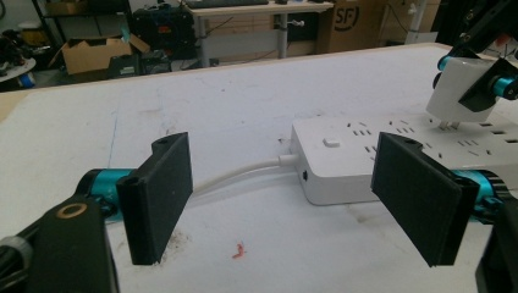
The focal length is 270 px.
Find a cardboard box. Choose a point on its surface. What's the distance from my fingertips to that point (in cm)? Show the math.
Where the fingertips would meet: pixel (281, 164), depth: about 11.4 cm
Cardboard box: pixel (350, 22), depth: about 244.7 cm
Forward = object depth - fingertip depth = 244.7 - 11.4 = 233.3 cm
Right of the fingertips: about 83.1 cm
Down from the fingertips: about -115.9 cm
Total distance = sqrt(forward^2 + right^2 + down^2) = sqrt(233.3^2 + 83.1^2 + (-115.9)^2) = 273.4 cm
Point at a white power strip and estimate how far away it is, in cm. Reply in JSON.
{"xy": [334, 142], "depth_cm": 22.3}
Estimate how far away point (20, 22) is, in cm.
244.8
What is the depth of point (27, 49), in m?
2.361
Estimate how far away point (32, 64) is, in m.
2.268
